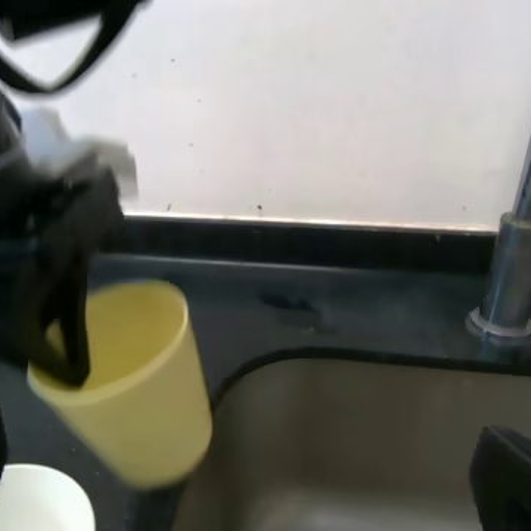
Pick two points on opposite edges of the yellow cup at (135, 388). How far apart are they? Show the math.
Actual size ≈ 7.3 cm
Edges: (85, 439), (192, 331)
Apparent size = √((192 - 85)² + (439 - 331)²) = 152 px
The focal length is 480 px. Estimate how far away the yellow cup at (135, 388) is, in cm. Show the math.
Depth = focal length × actual size / apparent size = 480 × 7.3 / 152 = 23.1 cm
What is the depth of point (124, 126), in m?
0.502
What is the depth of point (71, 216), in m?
0.202
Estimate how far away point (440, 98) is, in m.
0.435
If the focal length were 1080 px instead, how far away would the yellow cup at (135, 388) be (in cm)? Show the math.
Depth = focal length × actual size / apparent size = 1080 × 7.3 / 152 = 51.9 cm
